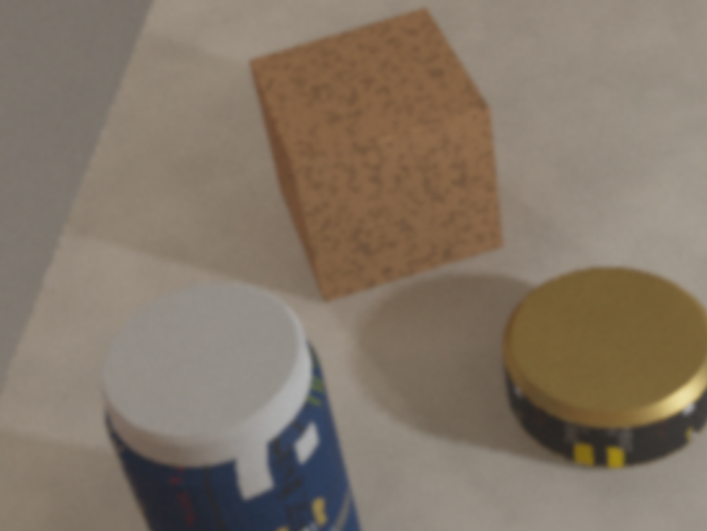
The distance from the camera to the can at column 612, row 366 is 53.0 cm.
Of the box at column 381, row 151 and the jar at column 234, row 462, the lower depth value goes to the jar.
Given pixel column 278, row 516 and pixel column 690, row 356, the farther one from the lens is pixel column 690, row 356.
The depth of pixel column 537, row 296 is 56.2 cm.
